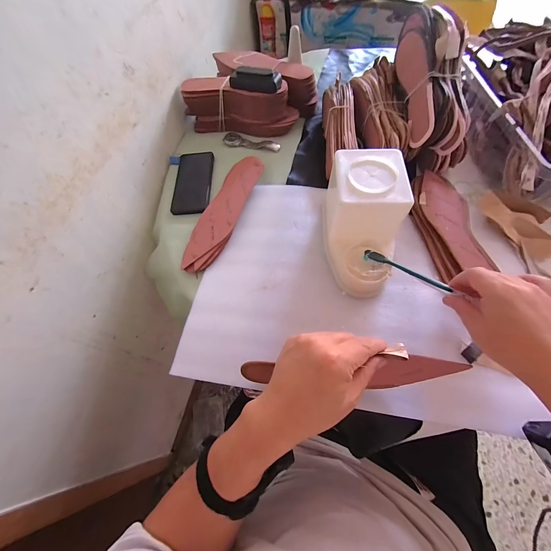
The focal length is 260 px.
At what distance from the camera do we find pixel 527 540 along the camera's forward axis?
75.1 cm

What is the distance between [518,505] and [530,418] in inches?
33.47

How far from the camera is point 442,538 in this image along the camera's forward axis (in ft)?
1.220

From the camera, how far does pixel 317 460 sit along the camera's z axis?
0.423m

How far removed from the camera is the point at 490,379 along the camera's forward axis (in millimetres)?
331

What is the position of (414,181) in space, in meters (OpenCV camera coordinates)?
(0.262, -0.177, 0.486)

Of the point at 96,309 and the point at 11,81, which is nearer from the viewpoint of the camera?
the point at 11,81

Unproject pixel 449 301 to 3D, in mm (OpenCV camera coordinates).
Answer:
(229, 34, 339)

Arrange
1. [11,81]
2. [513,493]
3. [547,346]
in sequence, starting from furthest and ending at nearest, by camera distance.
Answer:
[513,493] > [11,81] > [547,346]

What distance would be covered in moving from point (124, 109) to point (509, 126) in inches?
26.03

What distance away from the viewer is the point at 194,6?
0.581 meters

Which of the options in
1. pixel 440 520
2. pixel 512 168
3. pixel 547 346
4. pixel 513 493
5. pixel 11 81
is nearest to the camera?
pixel 547 346

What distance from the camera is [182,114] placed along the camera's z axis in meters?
0.607

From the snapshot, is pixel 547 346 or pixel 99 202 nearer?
pixel 547 346

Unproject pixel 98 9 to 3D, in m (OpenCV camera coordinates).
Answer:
(-0.259, -0.390, 0.378)

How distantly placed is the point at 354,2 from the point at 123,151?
2.825 feet

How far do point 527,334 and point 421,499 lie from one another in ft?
1.085

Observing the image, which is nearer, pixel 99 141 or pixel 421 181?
pixel 99 141

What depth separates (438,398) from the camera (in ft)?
1.107

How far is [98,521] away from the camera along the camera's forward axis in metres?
0.564

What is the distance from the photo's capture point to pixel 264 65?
1.912ft

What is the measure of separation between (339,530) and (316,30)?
1.258 meters

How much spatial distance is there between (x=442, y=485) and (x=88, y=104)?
0.839 meters
